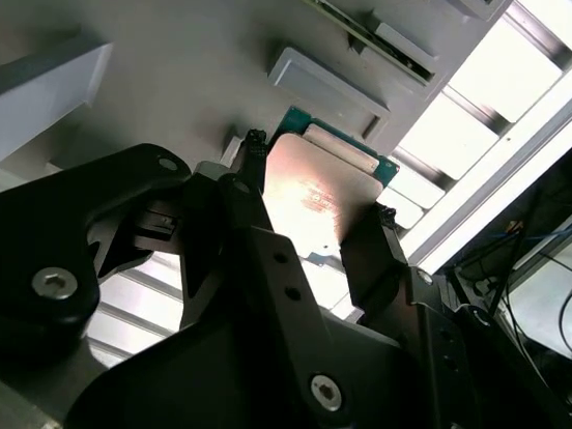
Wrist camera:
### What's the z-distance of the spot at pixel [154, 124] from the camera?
205 mm

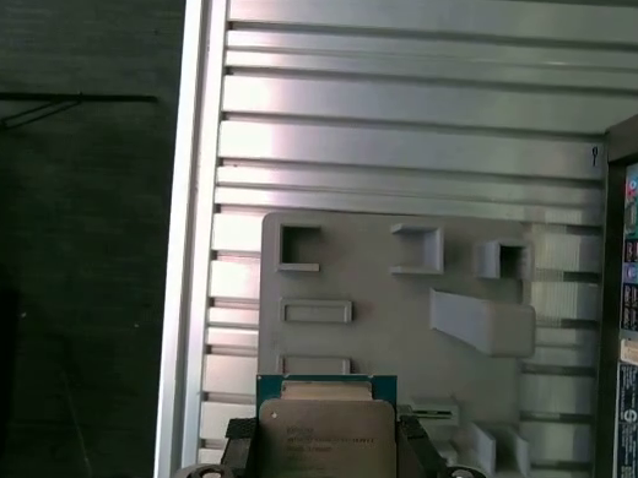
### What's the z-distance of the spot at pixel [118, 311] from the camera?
1232 mm

